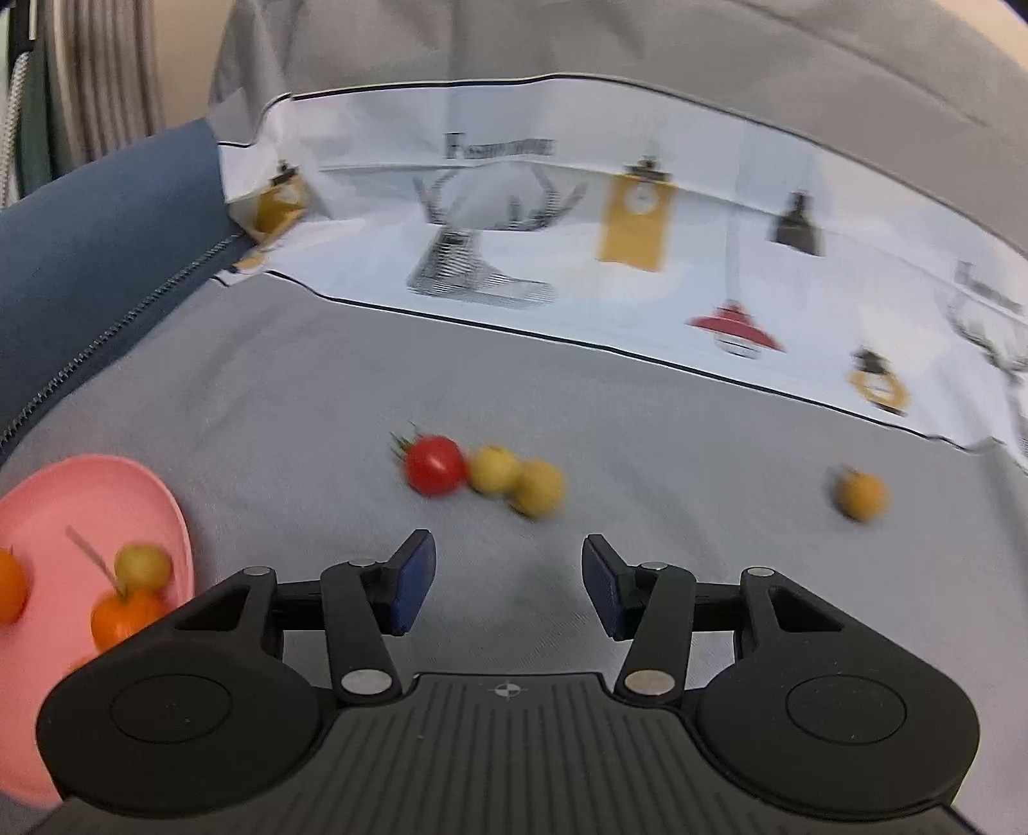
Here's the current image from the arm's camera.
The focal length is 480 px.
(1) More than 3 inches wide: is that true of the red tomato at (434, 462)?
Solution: no
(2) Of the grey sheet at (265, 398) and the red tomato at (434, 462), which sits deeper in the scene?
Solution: the grey sheet
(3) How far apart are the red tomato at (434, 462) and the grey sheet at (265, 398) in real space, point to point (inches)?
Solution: around 5.3 inches
